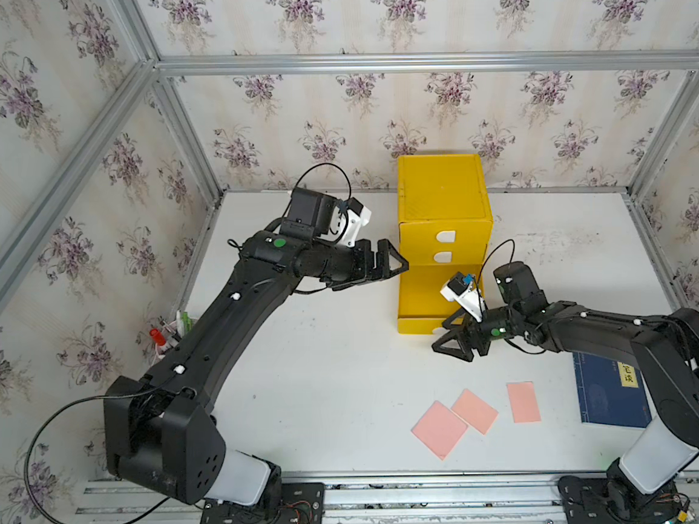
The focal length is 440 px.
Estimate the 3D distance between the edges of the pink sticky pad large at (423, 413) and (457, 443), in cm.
8.2
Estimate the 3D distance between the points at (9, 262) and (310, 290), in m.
0.402
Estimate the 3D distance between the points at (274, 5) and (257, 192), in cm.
52.0
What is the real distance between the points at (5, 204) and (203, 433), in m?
0.495
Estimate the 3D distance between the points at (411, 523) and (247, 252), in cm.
53.8
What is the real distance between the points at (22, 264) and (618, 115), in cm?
121.2
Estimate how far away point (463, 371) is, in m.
0.917
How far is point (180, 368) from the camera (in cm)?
43.8
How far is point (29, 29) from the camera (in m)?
0.671
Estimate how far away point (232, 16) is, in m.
0.907
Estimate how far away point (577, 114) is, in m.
1.106
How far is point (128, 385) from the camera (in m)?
0.420
